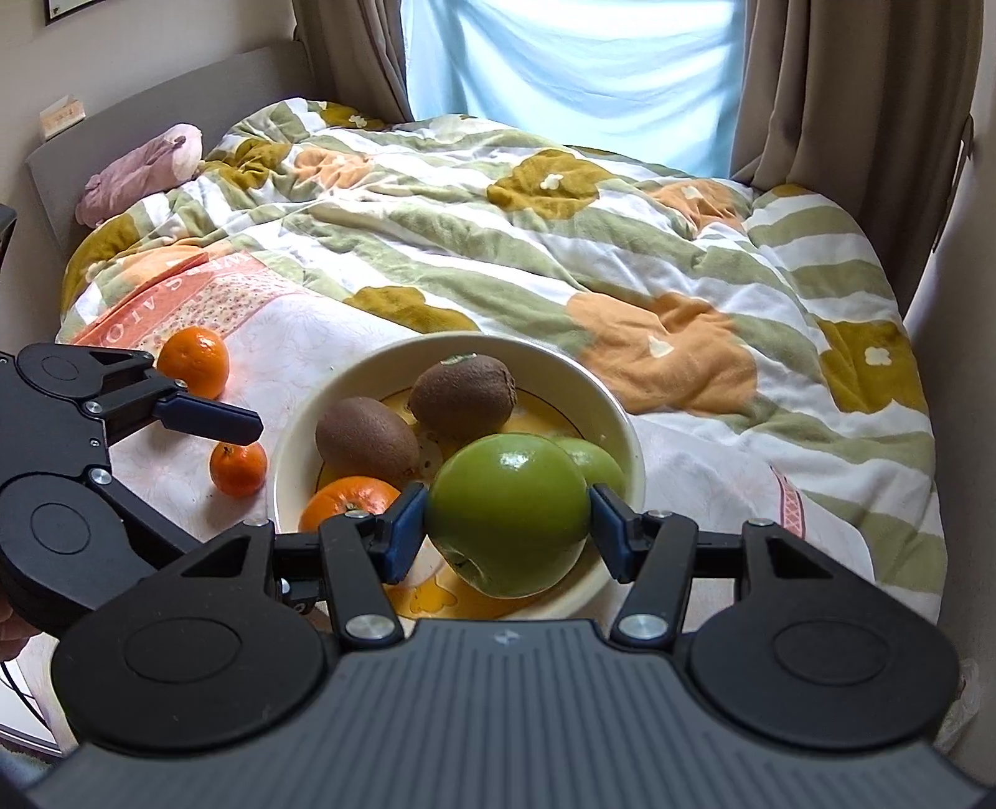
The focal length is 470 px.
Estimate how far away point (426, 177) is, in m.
0.988
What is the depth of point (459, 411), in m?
0.259
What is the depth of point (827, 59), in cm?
61.7
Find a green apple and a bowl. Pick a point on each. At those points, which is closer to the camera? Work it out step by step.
Green apple: at (506, 509), depth ~ 11.9 cm
Bowl: at (392, 369), depth ~ 30.0 cm
Comparison: 11.9 < 30.0
Closer: green apple
